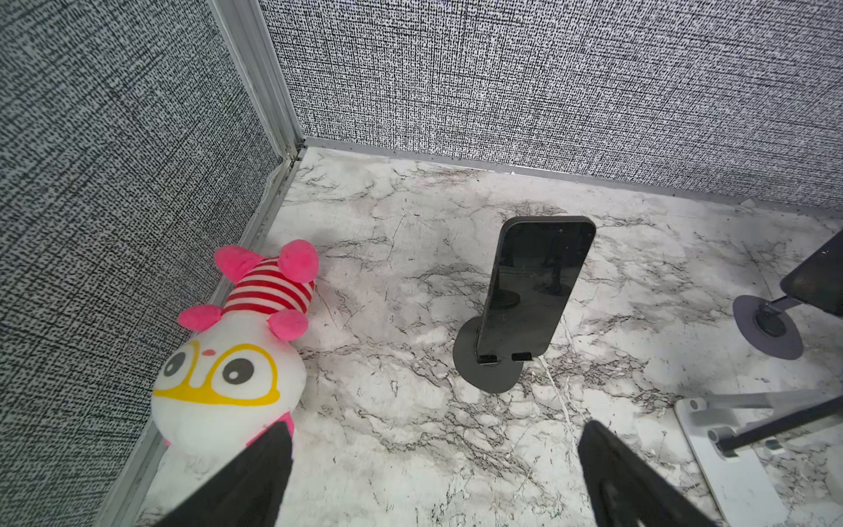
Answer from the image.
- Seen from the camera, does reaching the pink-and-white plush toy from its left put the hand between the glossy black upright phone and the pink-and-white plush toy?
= no
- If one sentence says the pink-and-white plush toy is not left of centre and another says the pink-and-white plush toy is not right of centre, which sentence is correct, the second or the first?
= the second
